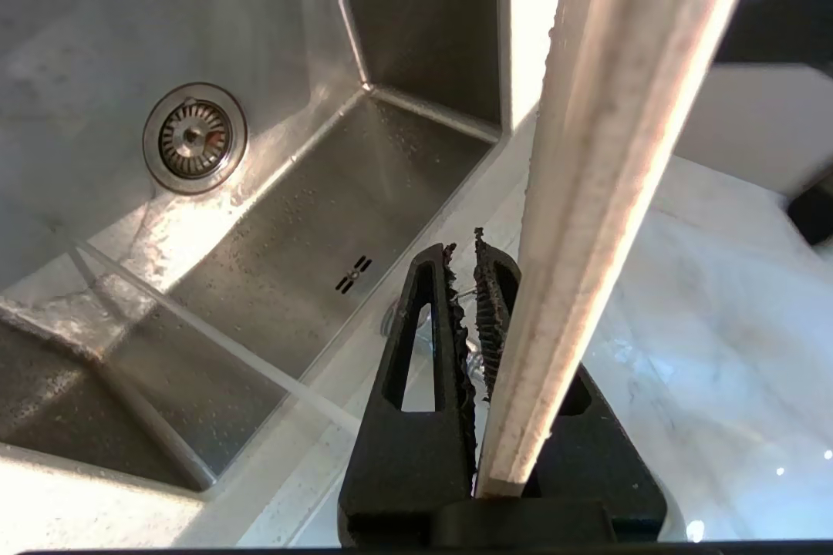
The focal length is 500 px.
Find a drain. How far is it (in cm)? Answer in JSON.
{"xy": [195, 137], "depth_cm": 50.8}
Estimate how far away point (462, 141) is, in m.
0.618
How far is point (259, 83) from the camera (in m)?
0.539
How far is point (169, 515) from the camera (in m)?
0.399
